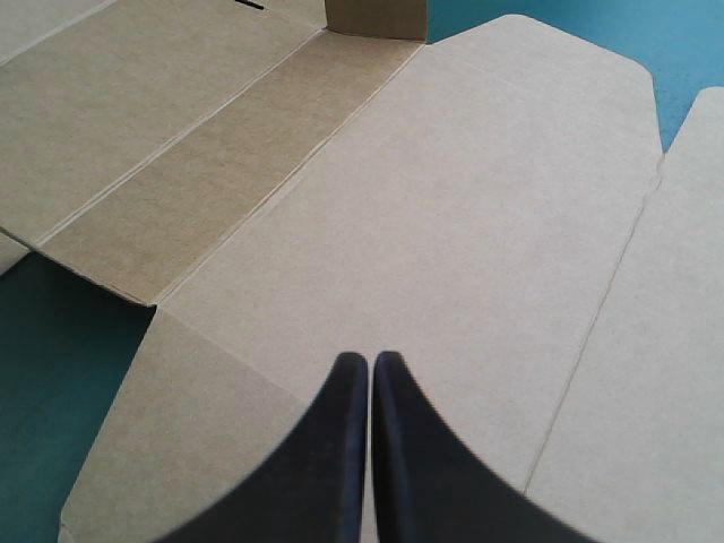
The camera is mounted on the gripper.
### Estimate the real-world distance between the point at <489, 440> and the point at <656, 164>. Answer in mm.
228 mm

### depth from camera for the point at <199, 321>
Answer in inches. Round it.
11 in

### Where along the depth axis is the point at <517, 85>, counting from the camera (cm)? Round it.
42 cm

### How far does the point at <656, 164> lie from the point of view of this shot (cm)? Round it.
37 cm

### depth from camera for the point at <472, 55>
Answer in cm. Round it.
44 cm

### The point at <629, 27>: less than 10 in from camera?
No

